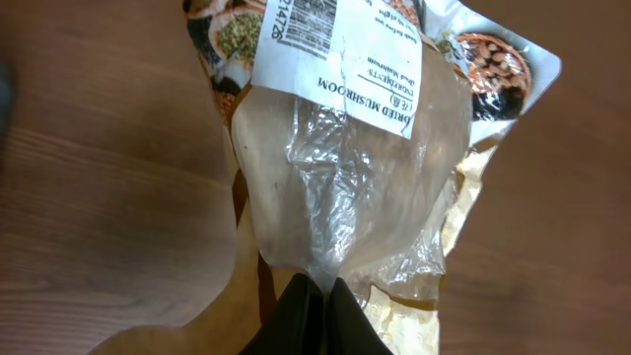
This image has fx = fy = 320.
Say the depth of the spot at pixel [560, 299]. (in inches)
Roughly 24.9 inches.
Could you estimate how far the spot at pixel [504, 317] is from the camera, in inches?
The depth is 22.9 inches.
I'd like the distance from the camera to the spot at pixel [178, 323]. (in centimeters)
The depth is 39.7 centimeters.
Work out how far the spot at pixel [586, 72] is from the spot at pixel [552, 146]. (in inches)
Close to 7.0 inches.
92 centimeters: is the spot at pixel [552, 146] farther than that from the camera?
no
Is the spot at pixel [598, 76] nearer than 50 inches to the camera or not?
yes
